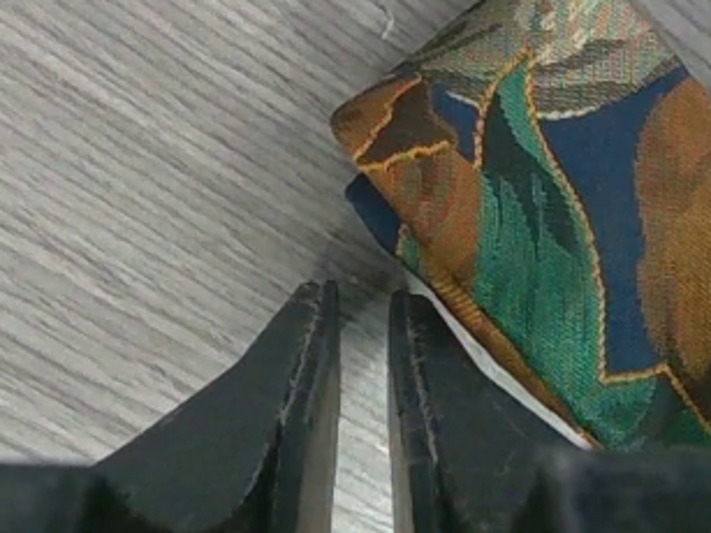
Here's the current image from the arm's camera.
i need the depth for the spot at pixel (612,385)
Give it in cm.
The depth is 11.5 cm.
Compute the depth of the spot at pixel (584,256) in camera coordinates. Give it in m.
0.112 m, roughly.
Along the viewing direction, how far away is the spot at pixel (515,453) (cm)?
Roughly 8.7 cm.
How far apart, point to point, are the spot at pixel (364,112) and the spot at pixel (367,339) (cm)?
Just about 4.3 cm.
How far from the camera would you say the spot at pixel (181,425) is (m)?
It's about 0.096 m away.
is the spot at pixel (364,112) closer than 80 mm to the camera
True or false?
False
